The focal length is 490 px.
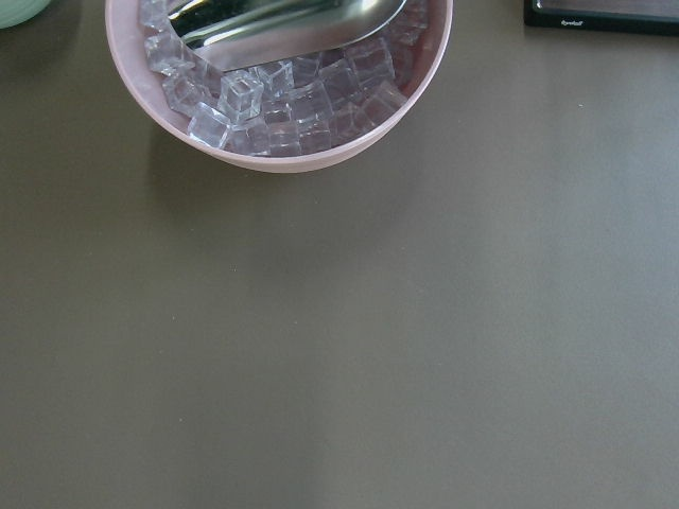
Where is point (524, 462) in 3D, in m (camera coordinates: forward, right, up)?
(0.325, 0.122, -0.139)

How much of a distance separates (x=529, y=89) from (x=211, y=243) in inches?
10.34

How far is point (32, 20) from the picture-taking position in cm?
38.0

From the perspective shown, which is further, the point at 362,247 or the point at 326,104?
the point at 362,247

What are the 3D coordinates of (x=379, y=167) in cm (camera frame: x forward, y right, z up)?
(36.0, 2.8, 6.3)

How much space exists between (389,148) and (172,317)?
0.646 ft

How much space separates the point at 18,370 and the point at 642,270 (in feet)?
1.444

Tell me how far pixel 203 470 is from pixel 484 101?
329mm

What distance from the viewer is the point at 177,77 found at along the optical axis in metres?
0.310

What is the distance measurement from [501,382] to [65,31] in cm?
41.6

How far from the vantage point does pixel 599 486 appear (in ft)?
1.058

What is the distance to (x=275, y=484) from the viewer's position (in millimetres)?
323

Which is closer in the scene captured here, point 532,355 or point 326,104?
point 326,104

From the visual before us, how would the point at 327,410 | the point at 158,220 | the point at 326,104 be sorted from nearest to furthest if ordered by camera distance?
1. the point at 326,104
2. the point at 327,410
3. the point at 158,220

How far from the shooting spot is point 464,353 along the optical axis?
1.106 ft

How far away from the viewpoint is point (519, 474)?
0.324m

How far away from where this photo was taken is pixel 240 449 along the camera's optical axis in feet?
1.072

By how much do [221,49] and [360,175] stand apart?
0.125m

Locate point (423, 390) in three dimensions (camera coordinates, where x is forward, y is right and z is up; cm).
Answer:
(33.3, 5.6, -9.4)

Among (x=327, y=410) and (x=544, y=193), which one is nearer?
(x=327, y=410)

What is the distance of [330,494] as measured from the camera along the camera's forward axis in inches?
12.67

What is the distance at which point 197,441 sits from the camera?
328 millimetres

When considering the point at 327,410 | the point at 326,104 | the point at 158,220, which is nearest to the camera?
the point at 326,104
